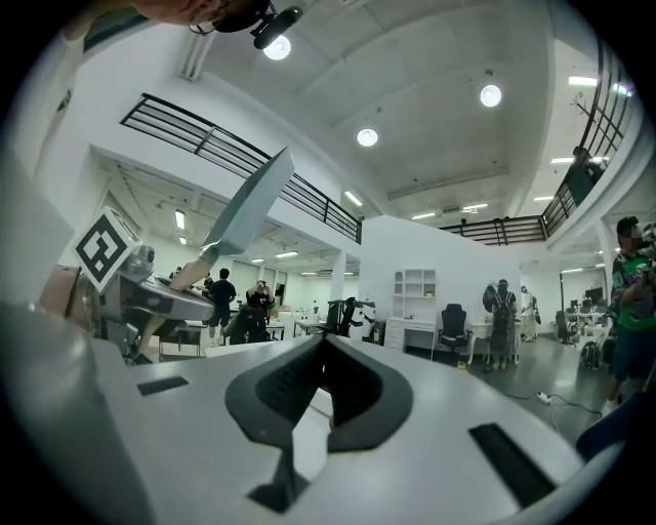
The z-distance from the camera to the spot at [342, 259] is 402 centimeters.
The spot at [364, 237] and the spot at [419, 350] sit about 334 centimeters from each other.
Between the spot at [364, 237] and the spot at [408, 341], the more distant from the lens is the spot at [364, 237].
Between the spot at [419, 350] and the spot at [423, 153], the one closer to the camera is the spot at [419, 350].
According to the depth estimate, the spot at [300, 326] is 314 centimeters from the camera.
